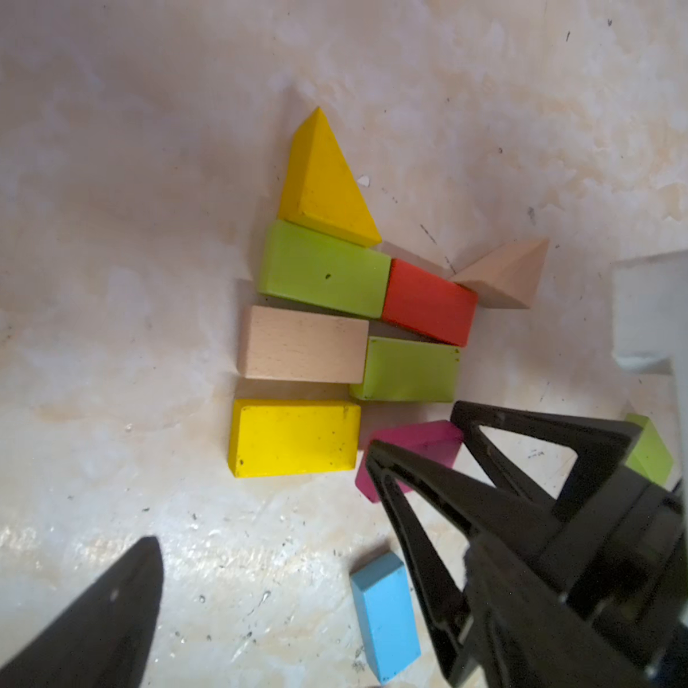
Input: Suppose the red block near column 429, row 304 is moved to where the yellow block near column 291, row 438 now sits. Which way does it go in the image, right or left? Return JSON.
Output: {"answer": "left"}
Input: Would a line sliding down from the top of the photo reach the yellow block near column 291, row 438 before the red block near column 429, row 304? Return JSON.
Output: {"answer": "no"}
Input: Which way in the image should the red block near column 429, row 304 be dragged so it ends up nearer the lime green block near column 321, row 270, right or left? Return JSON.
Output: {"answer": "left"}
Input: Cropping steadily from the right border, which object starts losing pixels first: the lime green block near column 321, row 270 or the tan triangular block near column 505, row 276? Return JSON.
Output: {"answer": "the tan triangular block"}
